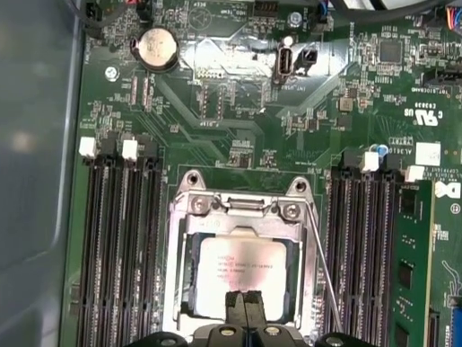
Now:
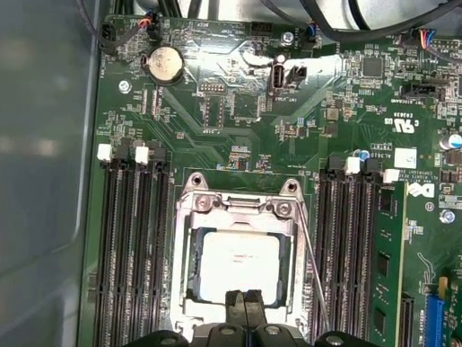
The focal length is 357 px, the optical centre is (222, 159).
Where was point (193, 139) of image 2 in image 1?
[189, 133]
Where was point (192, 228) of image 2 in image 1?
[187, 233]
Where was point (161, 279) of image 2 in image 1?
[153, 290]
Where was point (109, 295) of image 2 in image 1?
[94, 309]
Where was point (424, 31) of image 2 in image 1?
[451, 8]
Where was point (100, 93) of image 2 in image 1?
[84, 81]
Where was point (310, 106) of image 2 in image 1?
[321, 95]
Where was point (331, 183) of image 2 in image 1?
[345, 182]
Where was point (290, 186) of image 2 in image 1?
[298, 185]
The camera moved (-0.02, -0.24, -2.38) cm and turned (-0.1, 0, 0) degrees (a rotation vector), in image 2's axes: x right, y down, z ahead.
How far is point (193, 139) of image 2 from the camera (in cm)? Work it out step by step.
Match in image 1: (189, 133)
Lens distortion: small
Corrected for the turn = (189, 133) rotated by (0.1, 0, 0) degrees = (189, 132)
Disparity in y = 132 - 139 = -7 px, too small to triangulate
Estimated depth ~ 21.0 cm
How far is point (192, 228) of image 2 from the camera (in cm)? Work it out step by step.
Match in image 1: (187, 233)
Lens distortion: small
Corrected for the turn = (187, 233) rotated by (0.1, 0, 0) degrees = (187, 232)
Disparity in x = 187 - 192 = -5 px, too small to triangulate
Estimated depth ~ 20.3 cm
